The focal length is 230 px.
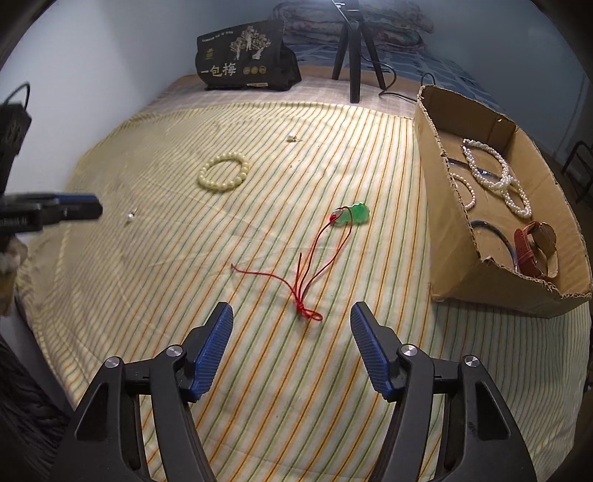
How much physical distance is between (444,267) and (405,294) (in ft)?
0.115

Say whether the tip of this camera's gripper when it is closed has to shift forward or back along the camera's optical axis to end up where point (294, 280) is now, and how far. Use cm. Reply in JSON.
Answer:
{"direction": "forward", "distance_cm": 2.7}

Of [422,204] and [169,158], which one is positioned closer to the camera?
[422,204]

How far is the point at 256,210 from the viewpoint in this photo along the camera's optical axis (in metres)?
0.193

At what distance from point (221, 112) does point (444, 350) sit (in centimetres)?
41.5

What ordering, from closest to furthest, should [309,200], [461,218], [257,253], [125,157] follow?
1. [461,218]
2. [257,253]
3. [309,200]
4. [125,157]

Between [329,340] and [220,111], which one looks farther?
[220,111]

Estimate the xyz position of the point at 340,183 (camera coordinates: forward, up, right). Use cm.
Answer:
(19.9, 5.7, 4.4)

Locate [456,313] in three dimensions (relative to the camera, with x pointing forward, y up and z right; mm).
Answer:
(127, -47, 117)

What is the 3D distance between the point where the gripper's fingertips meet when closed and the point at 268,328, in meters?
0.026

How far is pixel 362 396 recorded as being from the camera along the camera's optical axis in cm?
11.0

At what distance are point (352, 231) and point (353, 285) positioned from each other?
44mm

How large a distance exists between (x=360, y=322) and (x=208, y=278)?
0.116 metres

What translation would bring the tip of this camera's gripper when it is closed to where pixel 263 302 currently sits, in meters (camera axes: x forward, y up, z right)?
(0.021, -0.001, -0.020)

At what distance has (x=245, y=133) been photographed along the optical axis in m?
0.267

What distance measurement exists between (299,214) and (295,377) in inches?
4.85

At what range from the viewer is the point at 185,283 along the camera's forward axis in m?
0.164

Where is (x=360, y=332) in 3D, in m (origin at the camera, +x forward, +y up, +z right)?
(0.097, -0.039, 0.032)

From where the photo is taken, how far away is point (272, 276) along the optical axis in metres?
0.160

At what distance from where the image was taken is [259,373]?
0.412ft

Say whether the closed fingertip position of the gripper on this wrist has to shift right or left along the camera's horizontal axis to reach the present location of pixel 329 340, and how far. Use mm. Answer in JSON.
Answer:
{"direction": "right", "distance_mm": 22}

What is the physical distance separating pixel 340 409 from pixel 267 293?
9.1 centimetres

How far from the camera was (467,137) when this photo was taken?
223 mm

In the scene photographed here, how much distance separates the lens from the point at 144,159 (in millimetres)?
275

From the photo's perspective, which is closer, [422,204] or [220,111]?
[422,204]

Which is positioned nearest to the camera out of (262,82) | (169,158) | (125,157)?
(169,158)

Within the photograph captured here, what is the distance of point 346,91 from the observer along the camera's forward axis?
331 millimetres
